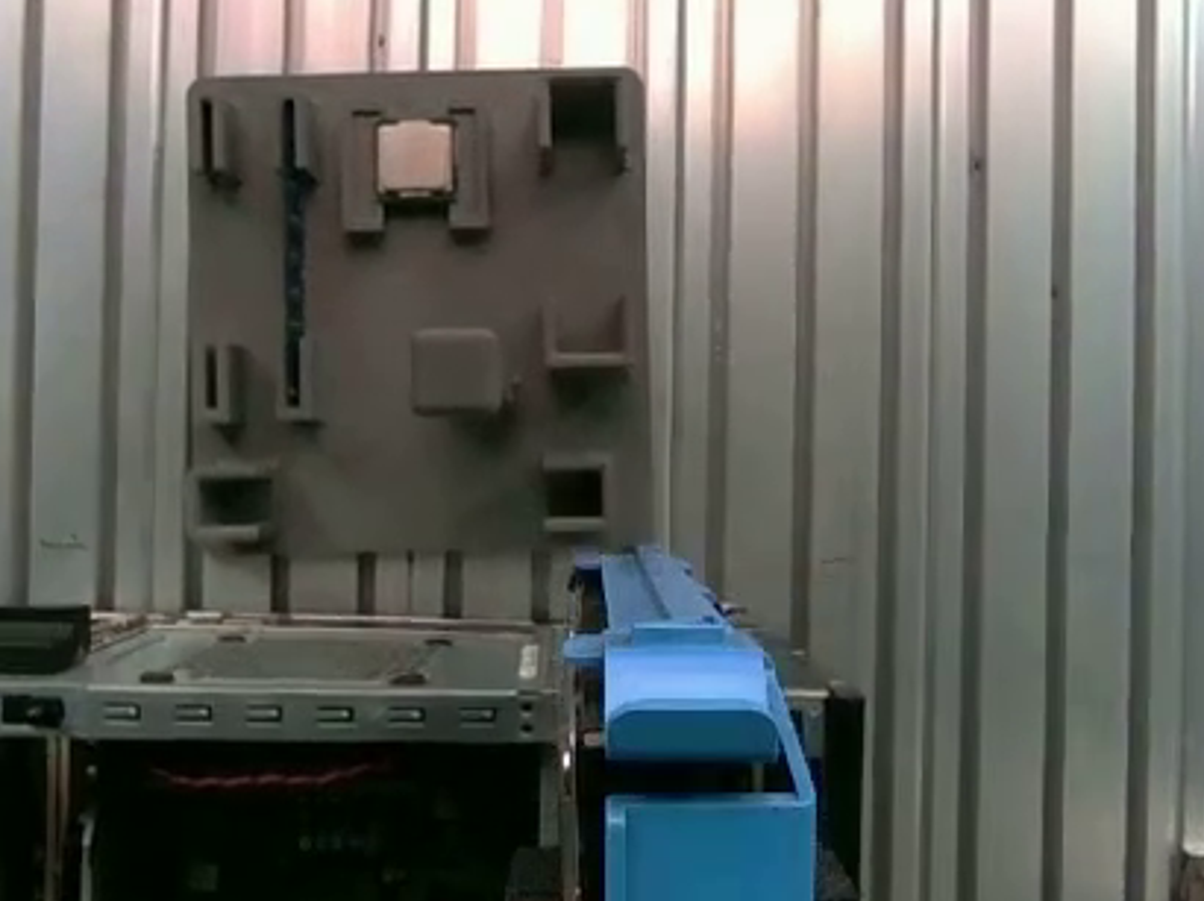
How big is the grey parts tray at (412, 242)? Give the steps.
Actual size ≈ 21.7 cm
Opposite edges: (414, 73), (421, 549)
Size in pixels = √((421 - 414)² + (549 - 73)²) = 476 px
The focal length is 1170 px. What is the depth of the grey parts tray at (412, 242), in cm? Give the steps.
Distance = focal length · actual size / size in pixels = 1170 · 21.7 / 476 = 53.3 cm
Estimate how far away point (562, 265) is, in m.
0.53
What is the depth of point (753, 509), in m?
0.54
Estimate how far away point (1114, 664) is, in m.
0.54
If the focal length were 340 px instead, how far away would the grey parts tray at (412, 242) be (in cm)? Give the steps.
Distance = focal length · actual size / size in pixels = 340 · 21.7 / 476 = 15.5 cm
